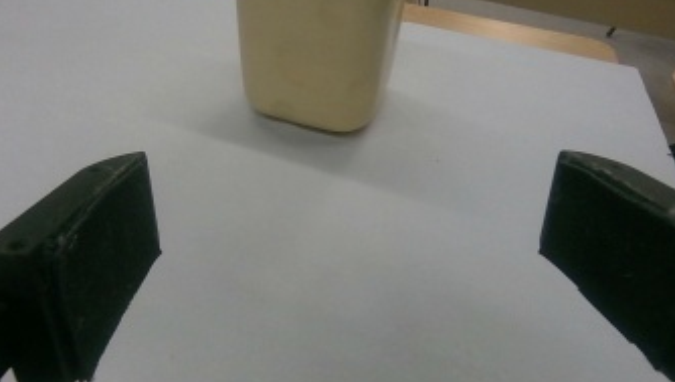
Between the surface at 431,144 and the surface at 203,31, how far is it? They're about 218 mm apart.
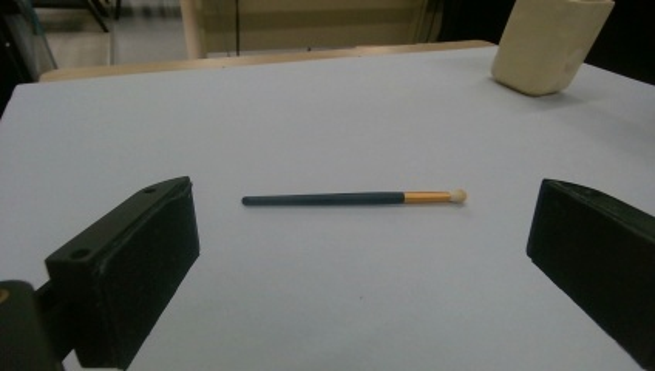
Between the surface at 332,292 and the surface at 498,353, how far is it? They're about 85 mm apart.
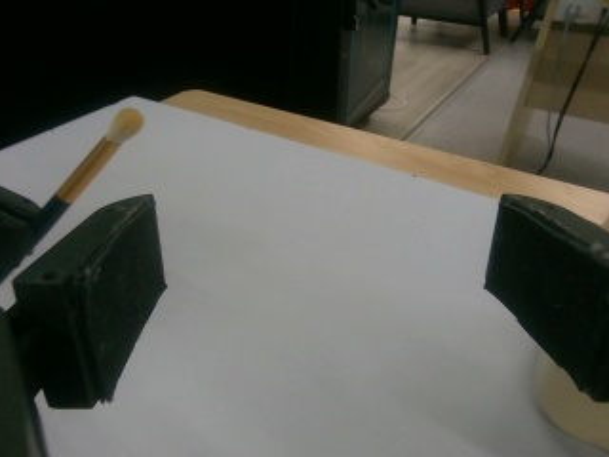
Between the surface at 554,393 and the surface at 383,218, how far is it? They're about 180 mm apart.
